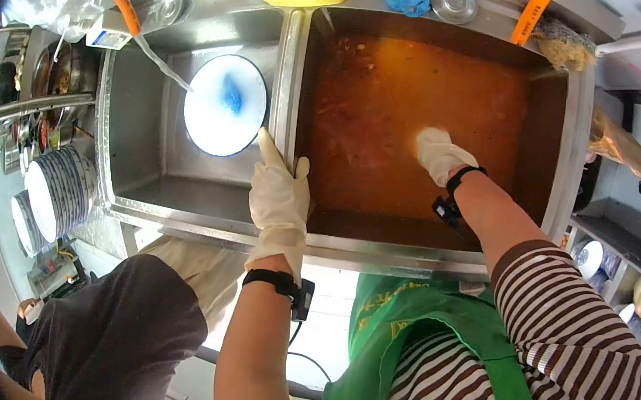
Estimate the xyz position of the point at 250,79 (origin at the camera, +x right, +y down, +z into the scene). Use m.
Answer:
(-0.175, -0.283, 0.579)

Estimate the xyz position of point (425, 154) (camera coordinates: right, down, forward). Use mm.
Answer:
(225, -99, 546)

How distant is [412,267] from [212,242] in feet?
1.349

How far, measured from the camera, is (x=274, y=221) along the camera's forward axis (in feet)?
1.439

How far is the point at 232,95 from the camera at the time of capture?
1.958 ft

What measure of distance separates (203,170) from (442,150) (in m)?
0.660

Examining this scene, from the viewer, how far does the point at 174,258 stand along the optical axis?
50.9cm

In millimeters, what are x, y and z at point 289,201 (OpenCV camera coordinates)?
(-51, 2, 436)

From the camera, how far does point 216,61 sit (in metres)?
0.577

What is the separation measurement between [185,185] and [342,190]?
0.518 m

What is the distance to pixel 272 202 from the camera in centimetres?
44.9

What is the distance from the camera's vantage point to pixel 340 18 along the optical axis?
19.93 inches

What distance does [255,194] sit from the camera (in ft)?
1.524

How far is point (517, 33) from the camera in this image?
0.633ft

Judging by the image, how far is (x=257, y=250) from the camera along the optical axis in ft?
1.331
